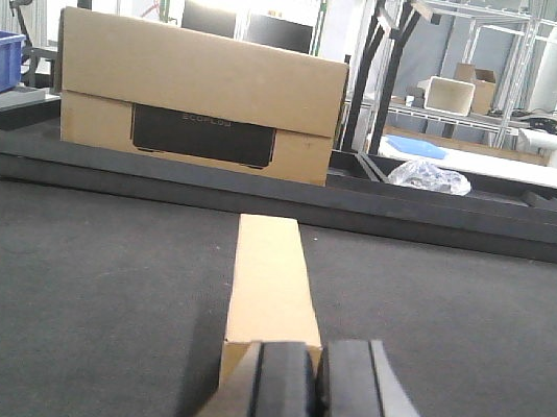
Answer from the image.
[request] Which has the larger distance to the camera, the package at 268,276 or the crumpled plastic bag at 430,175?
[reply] The crumpled plastic bag
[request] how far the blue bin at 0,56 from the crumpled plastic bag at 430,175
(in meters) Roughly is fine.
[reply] Approximately 1.4 m
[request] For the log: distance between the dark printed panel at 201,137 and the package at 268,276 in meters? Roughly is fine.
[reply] Approximately 0.6 m
